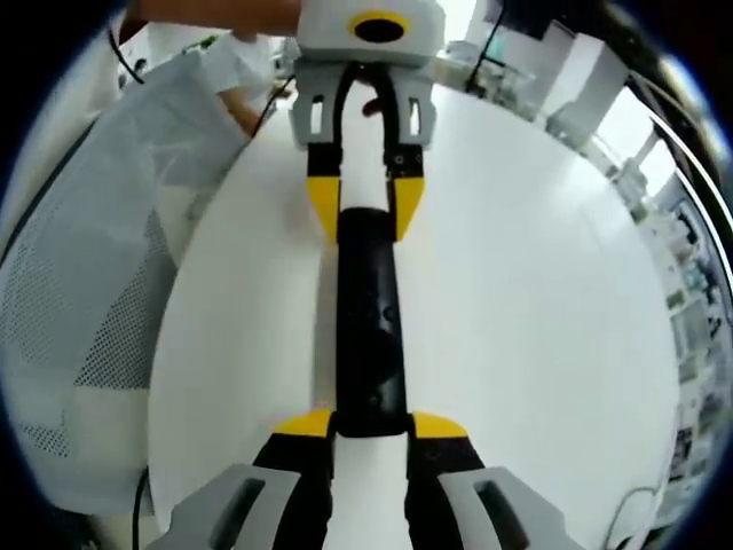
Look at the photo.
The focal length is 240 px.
Question: Which is more close to camera, pixel <294, 408> or pixel <549, 151>?
[1] pixel <549, 151>
[2] pixel <294, 408>
Answer: [2]

Question: Which one is closer to the lens, pixel <572, 299> or pixel <464, 112>, in this image?
[1] pixel <464, 112>
[2] pixel <572, 299>
Answer: [2]

Question: 10 cm — is pixel <289, 262> closer than that to the camera?
[1] Yes
[2] No
Answer: [2]

Question: Please tell me the depth of pixel <498, 283> as seen from the camera.
[1] 42 cm
[2] 10 cm
[3] 20 cm
[4] 5 cm
Answer: [3]

Question: How far does the camera sit from pixel <546, 227>?
[1] 16 cm
[2] 26 cm
[3] 6 cm
[4] 10 cm
Answer: [2]

